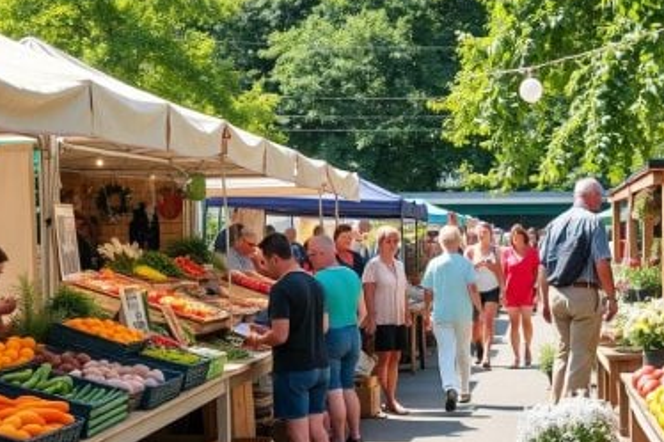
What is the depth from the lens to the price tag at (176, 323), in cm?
928.9
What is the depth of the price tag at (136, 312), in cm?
882.8
